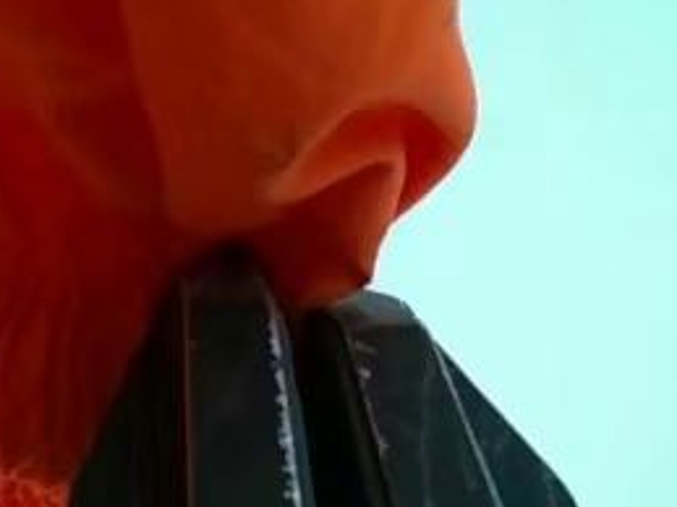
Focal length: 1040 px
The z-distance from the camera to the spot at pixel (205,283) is 7 centimeters.
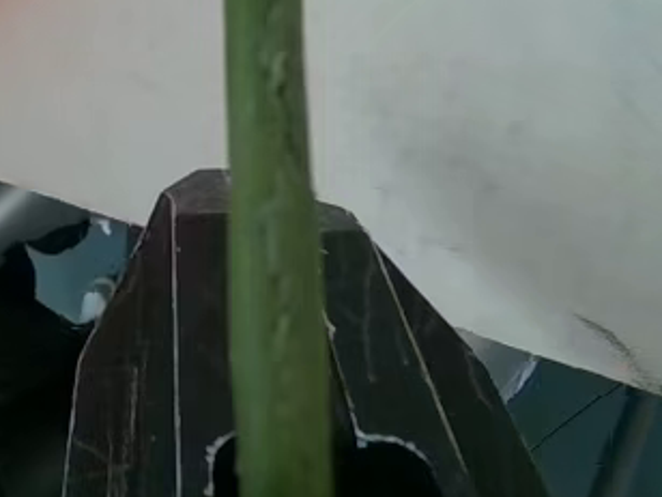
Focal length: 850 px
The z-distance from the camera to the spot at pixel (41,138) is 17 centimeters.
